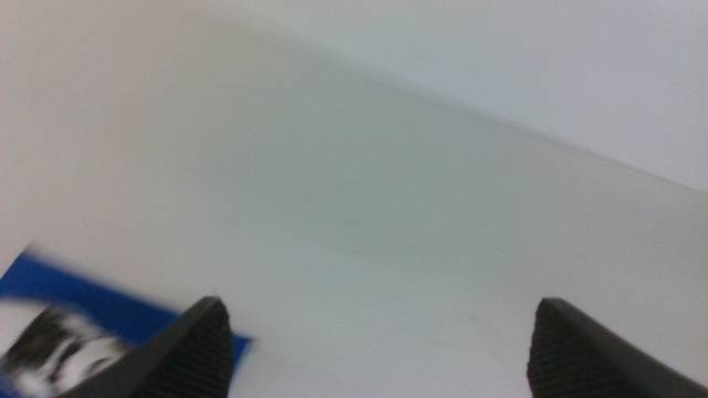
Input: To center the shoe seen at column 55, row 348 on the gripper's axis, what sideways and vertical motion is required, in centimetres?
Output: I'd say 20.3 centimetres to the left and 13.5 centimetres down.
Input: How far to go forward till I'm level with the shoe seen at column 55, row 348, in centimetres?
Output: Approximately 17.5 centimetres.
